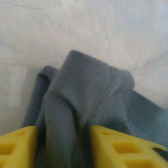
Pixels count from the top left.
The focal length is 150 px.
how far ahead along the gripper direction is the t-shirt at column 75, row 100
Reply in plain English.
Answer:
Only counting the approach direction, the t-shirt at column 75, row 100 is forward of the fingertip plane by 5 mm.
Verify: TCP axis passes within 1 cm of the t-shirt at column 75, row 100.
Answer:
No
